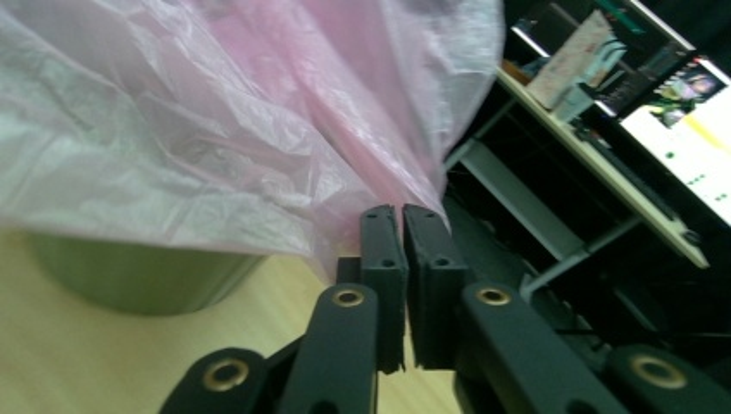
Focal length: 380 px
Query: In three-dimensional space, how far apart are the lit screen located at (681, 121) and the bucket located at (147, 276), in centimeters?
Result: It's about 195.2 centimeters.
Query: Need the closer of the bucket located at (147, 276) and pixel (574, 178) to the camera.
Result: The bucket located at (147, 276) is nearer.
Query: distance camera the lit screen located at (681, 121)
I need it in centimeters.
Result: Looks like 150.9 centimeters.
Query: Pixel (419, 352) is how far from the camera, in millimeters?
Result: Estimated at 79 millimeters.
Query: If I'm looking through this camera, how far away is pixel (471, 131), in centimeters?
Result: 186.9 centimeters from the camera.
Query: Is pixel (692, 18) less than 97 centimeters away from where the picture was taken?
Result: No.
